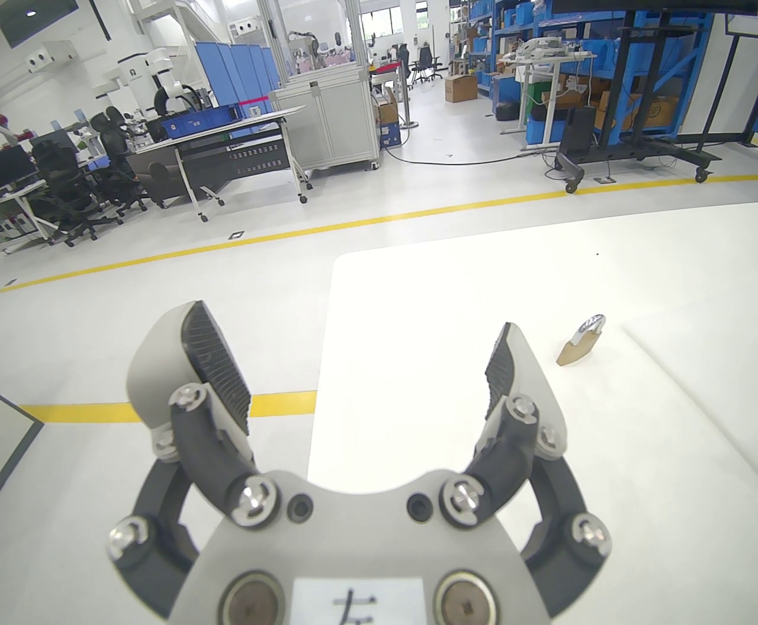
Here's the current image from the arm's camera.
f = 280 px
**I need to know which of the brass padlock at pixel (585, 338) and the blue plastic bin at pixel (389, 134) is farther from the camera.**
the blue plastic bin

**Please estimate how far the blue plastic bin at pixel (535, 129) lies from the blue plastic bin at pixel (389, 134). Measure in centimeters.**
162.7 cm

